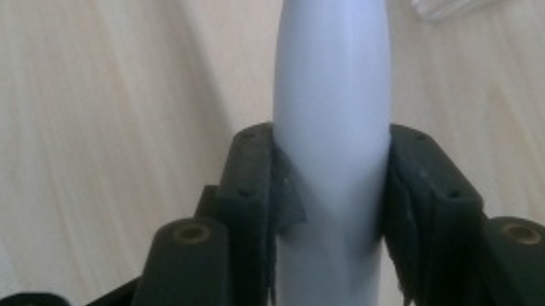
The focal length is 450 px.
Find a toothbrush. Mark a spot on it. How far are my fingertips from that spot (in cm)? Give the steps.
Where the fingertips would meet: at (321, 155), depth ≈ 11.2 cm
Toothbrush: at (333, 44), depth ≈ 8.3 cm
Ahead = object depth − fingertip depth = 8.3 − 11.2 = -2.9 cm
Right of the fingertips ≈ 0.0 cm
Down from the fingertips ≈ -2.2 cm
Distance = √(ahead² + right² + down²) = √((-2.9)² + 0.0² + (-2.2)²) = 3.6 cm
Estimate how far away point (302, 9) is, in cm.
8.4
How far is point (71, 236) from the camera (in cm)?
16.6
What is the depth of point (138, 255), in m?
0.169
